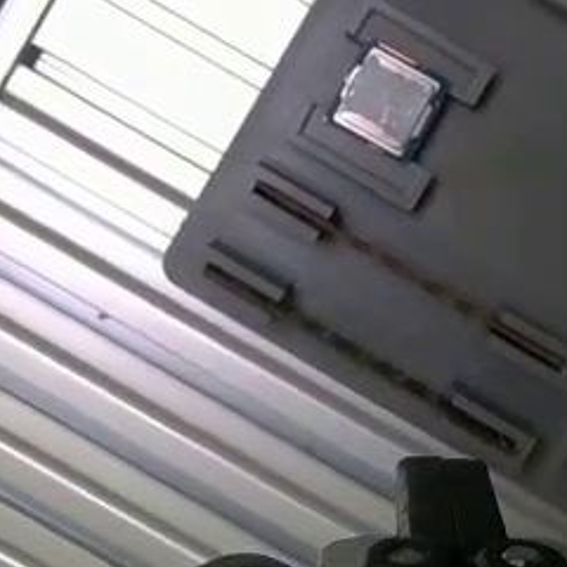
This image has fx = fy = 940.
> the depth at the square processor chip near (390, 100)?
approx. 35.8 centimeters
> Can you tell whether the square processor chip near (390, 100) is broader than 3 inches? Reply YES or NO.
NO
